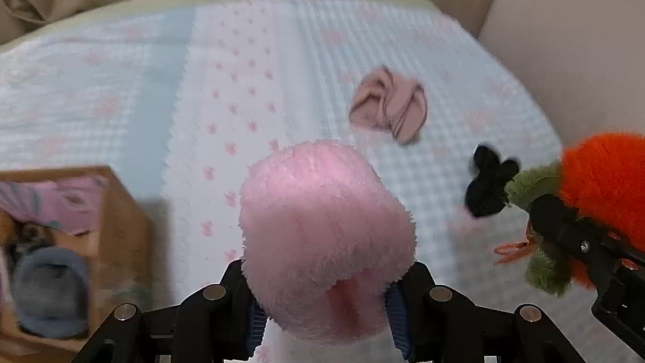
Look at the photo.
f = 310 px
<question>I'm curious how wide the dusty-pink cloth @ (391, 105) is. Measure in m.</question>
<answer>0.084 metres</answer>
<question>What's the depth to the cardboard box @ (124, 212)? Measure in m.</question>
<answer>0.195 metres</answer>
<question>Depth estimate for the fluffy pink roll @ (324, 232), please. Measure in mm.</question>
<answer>76 millimetres</answer>
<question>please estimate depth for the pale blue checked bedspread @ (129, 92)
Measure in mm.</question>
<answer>327 millimetres</answer>
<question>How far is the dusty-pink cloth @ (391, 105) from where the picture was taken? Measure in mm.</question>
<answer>327 millimetres</answer>
